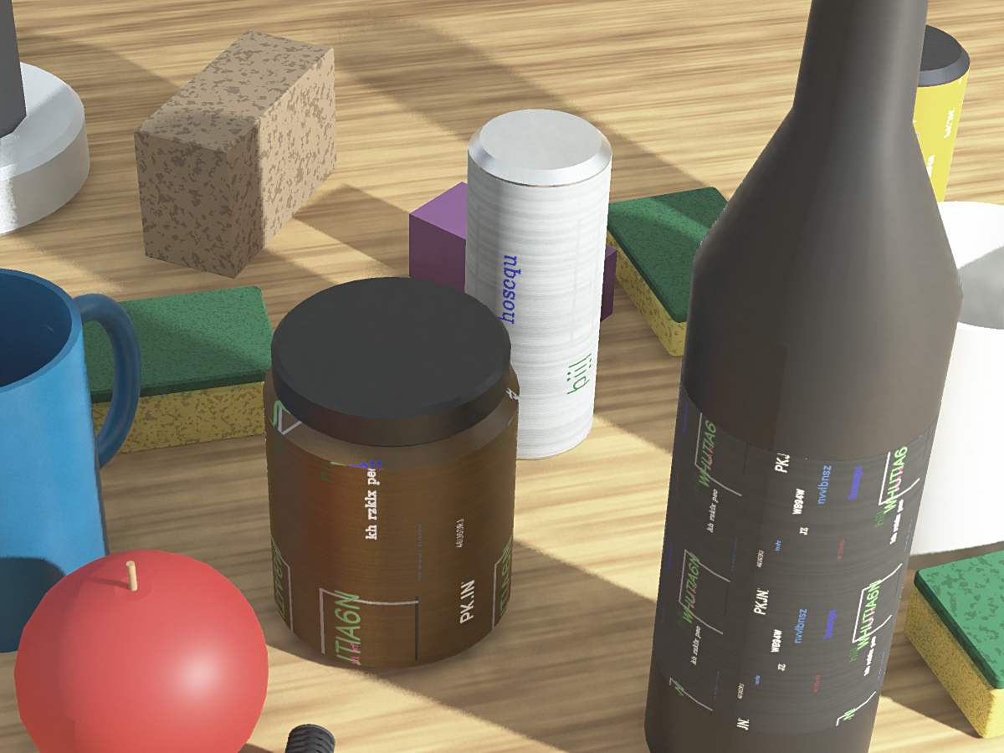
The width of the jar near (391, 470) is 0.083 m.
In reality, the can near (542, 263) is 0.052 m wide.
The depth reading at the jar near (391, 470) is 0.612 m.
